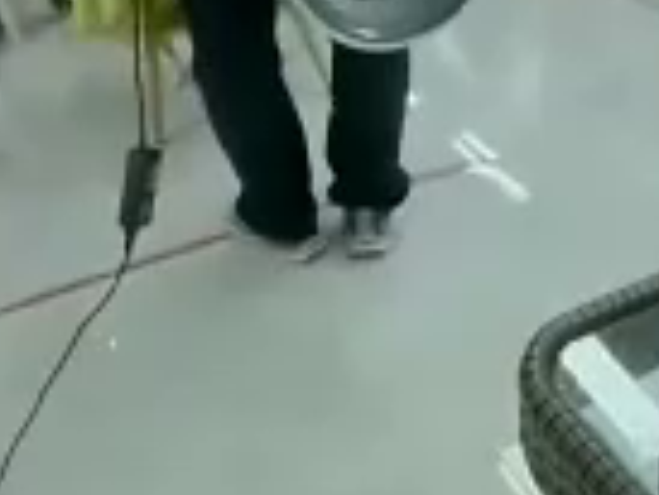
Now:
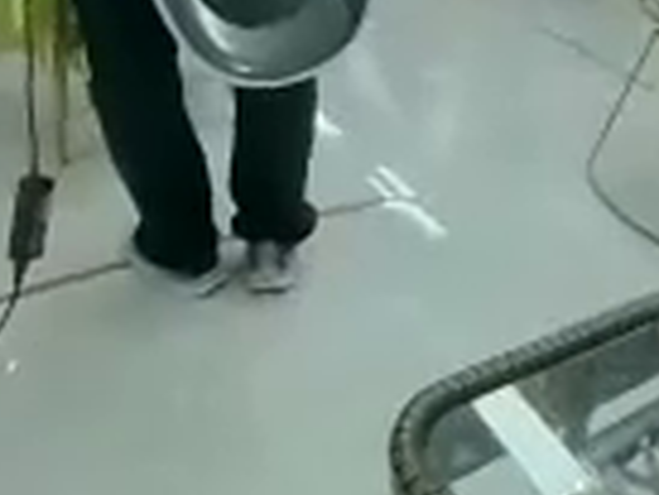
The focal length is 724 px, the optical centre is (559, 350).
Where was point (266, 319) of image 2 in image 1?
[365, 282]
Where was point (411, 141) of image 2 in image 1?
[492, 105]
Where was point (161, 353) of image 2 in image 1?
[263, 319]
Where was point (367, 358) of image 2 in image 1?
[467, 313]
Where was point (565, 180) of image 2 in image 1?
[650, 137]
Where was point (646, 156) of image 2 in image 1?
out of view
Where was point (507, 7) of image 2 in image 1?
out of view
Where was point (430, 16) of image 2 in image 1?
out of view
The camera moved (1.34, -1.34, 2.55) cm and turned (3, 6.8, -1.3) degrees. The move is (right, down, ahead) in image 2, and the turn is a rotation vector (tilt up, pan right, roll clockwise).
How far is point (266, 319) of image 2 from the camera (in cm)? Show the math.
In image 1: (365, 282)
Lens distortion: too large to triangulate
Estimated depth: about 130.8 cm
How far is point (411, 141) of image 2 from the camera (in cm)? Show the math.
In image 1: (492, 105)
Lens distortion: too large to triangulate
Estimated depth: about 190.4 cm
